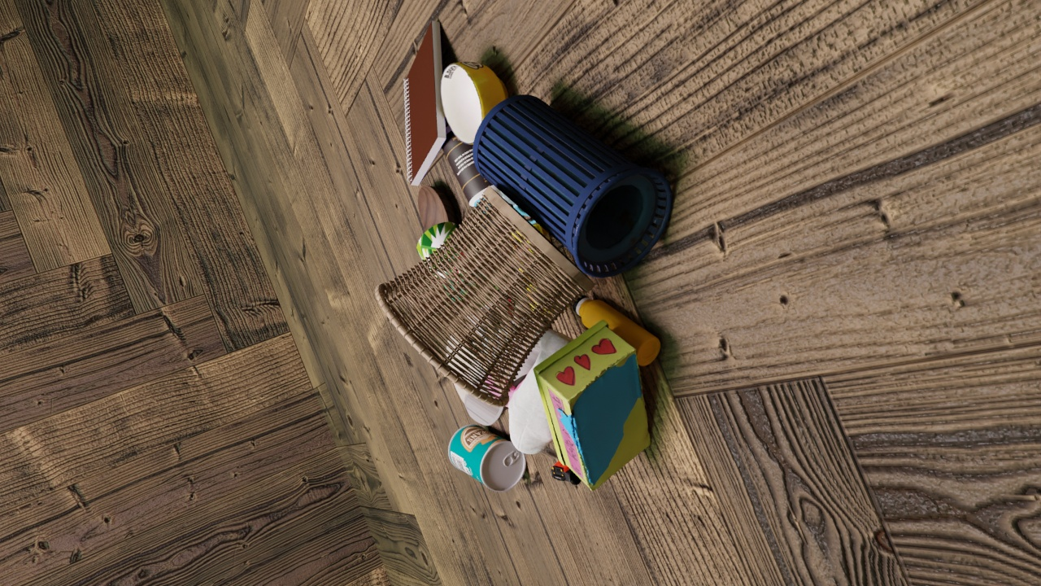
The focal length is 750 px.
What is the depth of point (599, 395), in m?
0.961
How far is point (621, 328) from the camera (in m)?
0.995
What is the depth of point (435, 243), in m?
1.211
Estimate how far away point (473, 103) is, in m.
1.059
